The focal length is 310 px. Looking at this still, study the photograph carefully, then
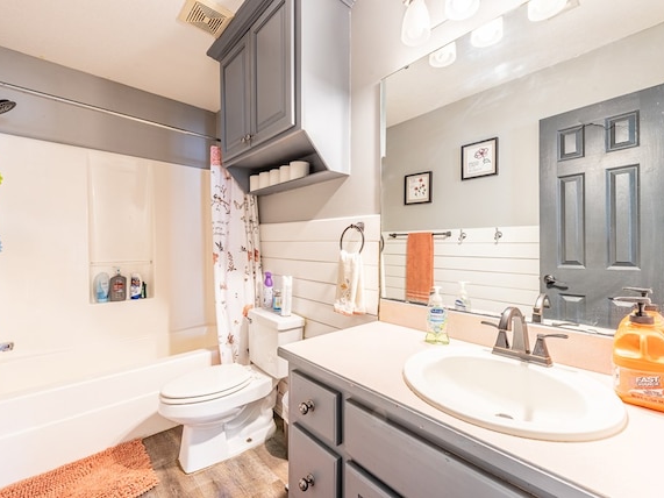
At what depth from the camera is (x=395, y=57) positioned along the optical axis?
1387mm

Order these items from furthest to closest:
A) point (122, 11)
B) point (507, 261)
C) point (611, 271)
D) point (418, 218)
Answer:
point (122, 11)
point (418, 218)
point (507, 261)
point (611, 271)

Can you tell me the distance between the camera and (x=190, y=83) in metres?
2.37

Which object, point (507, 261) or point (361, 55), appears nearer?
point (507, 261)

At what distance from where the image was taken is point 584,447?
533 millimetres

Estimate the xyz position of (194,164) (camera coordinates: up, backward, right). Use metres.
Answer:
(0.73, -2.71, -1.18)

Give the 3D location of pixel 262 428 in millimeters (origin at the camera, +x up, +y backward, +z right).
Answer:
(-1075, -1869, -413)

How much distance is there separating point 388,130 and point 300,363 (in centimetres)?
107

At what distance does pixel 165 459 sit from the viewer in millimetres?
1719

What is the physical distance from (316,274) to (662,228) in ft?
4.62

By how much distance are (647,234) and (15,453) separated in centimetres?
266

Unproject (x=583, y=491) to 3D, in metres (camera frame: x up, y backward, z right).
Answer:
(-0.36, -0.44, 0.37)

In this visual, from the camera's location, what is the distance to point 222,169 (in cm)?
214

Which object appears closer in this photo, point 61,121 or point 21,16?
point 21,16

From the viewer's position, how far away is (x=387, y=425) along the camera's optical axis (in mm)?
746

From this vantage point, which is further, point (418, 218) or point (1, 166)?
point (1, 166)

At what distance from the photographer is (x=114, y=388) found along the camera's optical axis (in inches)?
70.8

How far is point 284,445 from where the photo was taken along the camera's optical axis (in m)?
1.83

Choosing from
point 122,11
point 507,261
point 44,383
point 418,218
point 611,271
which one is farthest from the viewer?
point 44,383

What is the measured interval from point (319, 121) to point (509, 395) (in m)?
1.30

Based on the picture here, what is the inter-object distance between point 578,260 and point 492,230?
0.28 metres

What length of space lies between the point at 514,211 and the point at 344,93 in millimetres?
1004

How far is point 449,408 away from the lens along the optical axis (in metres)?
0.65
